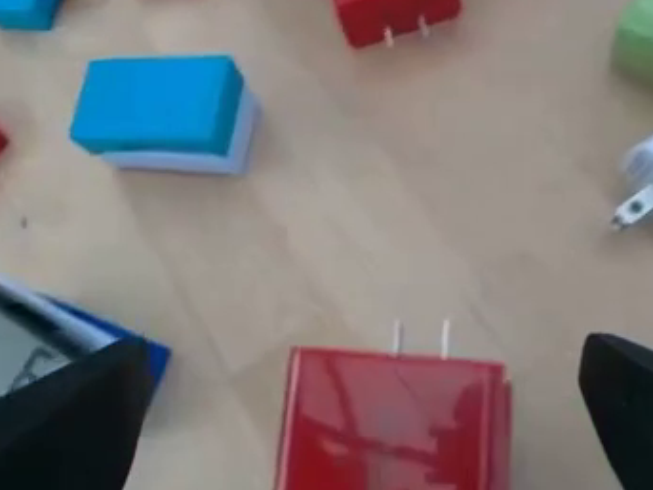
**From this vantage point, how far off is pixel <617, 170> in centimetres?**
about 20.6 cm

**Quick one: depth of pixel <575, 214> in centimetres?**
about 20.5 cm

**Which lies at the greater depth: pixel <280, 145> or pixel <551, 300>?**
pixel <280, 145>

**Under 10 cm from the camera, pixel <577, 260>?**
nope

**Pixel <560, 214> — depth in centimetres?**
about 20.6 cm

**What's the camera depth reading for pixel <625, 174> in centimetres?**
about 20.5 cm

